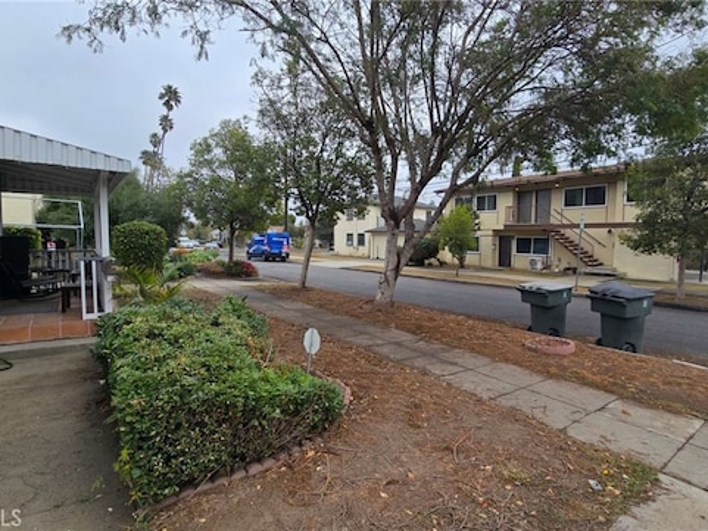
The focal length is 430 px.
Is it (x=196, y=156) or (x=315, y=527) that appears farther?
(x=196, y=156)

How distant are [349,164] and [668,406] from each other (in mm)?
9291

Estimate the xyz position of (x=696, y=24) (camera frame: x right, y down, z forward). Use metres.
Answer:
(4.98, -3.51, 5.93)

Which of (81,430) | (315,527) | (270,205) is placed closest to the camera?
(315,527)

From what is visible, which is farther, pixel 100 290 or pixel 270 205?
pixel 270 205

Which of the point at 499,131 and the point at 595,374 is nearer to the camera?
the point at 595,374

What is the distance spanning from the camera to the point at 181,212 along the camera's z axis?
19476 millimetres

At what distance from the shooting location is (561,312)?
25.0 feet

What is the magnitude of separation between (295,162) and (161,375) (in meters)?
10.00

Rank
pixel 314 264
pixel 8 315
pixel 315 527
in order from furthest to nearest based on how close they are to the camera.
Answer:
pixel 314 264, pixel 8 315, pixel 315 527

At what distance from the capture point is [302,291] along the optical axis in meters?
12.8

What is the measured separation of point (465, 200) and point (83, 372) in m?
25.0

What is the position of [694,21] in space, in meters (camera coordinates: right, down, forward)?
(4.94, -3.55, 5.93)

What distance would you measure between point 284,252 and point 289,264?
2237mm

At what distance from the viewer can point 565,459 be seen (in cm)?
317

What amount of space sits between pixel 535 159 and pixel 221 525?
28.9 ft

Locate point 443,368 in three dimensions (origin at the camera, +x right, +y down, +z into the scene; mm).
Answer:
(1162, 1327, 5449)

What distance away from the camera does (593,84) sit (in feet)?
21.4

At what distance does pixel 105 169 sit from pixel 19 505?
15.9 feet

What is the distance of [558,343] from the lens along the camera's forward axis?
6493 mm

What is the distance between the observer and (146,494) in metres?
2.55

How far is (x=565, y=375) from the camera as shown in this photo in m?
5.19

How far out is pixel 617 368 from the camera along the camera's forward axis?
18.0ft
